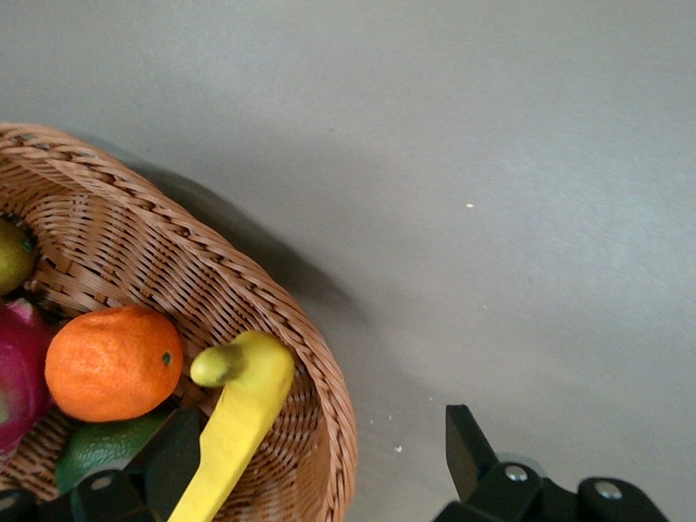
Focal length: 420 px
<question>If the magenta dragon fruit near (x=27, y=334) were moved across to the opposite side of the gripper, which way would it go in the image, left or right?</question>
<answer>right</answer>
<question>Suppose the long yellow banana near (x=255, y=367) gets packed so it sits right over the magenta dragon fruit near (x=27, y=334). In the photo, does the long yellow banana near (x=255, y=367) move left or right?</question>
<answer>left</answer>
